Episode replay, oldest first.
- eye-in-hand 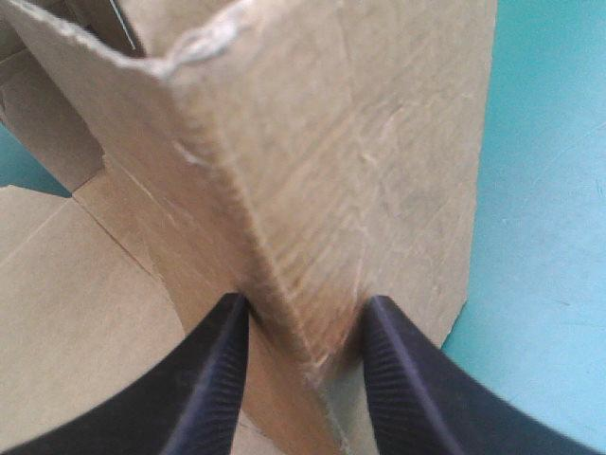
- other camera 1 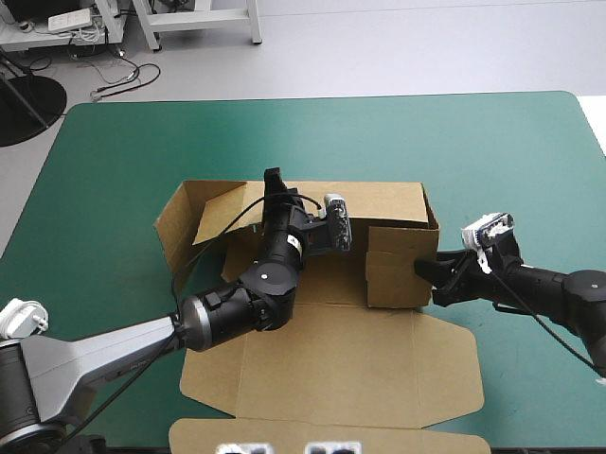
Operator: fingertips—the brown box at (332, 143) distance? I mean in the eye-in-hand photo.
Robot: The gap is 5.6 cm.
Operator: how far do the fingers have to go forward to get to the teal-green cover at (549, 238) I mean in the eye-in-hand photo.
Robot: Approximately 10.1 cm.
